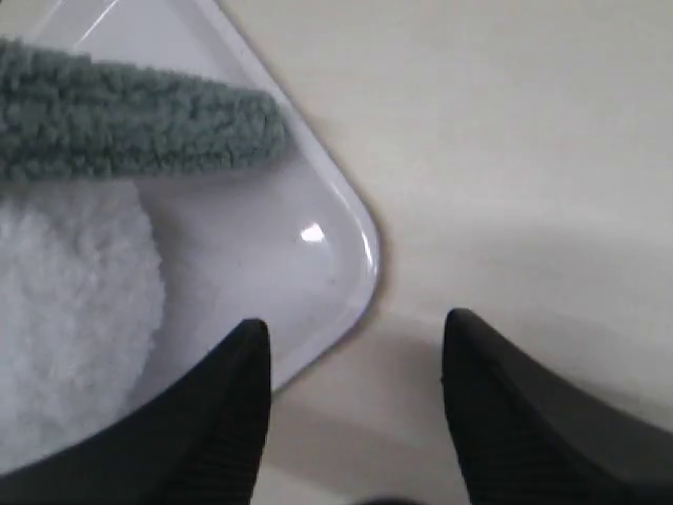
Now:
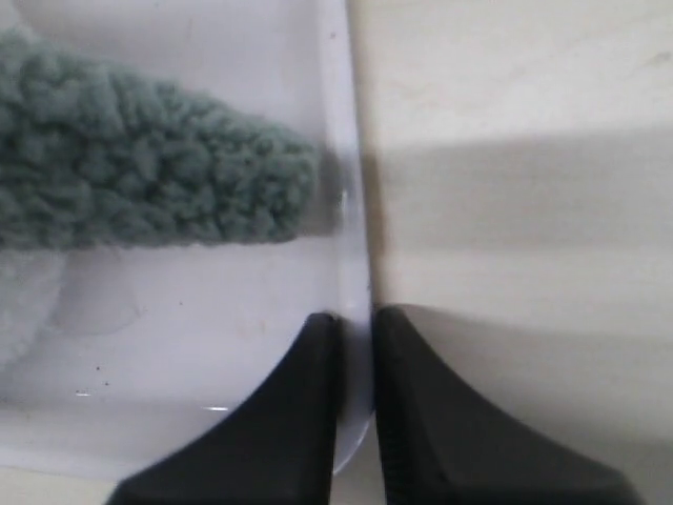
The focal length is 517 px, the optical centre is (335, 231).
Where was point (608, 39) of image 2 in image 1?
out of view
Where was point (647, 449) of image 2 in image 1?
out of view
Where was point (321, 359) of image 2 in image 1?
on the gripper
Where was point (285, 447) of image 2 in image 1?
on the gripper
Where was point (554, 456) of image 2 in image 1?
on the gripper
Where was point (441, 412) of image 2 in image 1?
on the gripper
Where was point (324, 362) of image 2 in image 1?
on the gripper
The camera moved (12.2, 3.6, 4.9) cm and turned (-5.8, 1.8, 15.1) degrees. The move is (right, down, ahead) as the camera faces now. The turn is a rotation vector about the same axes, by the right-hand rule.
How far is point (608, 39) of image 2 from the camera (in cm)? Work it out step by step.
Same point in image 1: out of view, so can't triangulate
Depth by eye ≈ 9.4 cm
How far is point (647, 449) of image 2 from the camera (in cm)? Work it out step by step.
Same point in image 1: out of view, so can't triangulate
Depth by eye ≈ 10.0 cm
